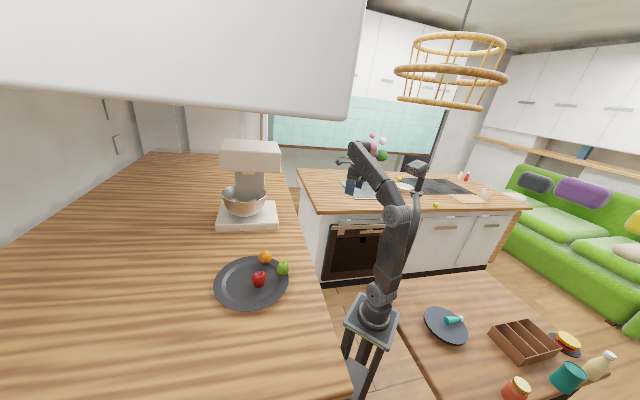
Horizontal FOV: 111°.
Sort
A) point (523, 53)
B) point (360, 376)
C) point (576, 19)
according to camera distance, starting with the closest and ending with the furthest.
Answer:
point (360, 376)
point (576, 19)
point (523, 53)

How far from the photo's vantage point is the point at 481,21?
3.097 metres

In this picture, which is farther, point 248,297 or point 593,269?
point 593,269

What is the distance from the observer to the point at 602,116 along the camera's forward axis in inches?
115.22

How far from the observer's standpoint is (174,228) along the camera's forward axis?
1277 mm

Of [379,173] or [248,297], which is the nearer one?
[379,173]

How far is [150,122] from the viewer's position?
230.0 centimetres

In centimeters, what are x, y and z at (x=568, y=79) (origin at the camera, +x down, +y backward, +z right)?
(-174.3, -324.2, 359.4)

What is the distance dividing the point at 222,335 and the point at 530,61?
18.110ft

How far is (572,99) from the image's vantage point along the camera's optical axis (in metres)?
3.202

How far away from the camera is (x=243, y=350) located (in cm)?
74.3

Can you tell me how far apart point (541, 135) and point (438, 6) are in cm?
256.7

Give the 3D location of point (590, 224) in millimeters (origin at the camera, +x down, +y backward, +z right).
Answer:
(318, -2910, 3511)

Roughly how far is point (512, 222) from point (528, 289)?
2.652 ft

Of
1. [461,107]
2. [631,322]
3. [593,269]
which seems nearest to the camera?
[461,107]

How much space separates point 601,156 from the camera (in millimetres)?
3239

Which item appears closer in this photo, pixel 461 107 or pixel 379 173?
pixel 379 173

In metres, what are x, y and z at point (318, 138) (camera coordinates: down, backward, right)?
(-0.941, -3.429, -0.023)

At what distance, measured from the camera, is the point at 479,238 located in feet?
7.956

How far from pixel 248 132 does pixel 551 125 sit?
446.3 centimetres

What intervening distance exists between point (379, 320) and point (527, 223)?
326.3 centimetres

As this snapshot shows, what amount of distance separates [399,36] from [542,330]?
349.7cm

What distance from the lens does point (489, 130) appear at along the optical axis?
14.444 feet
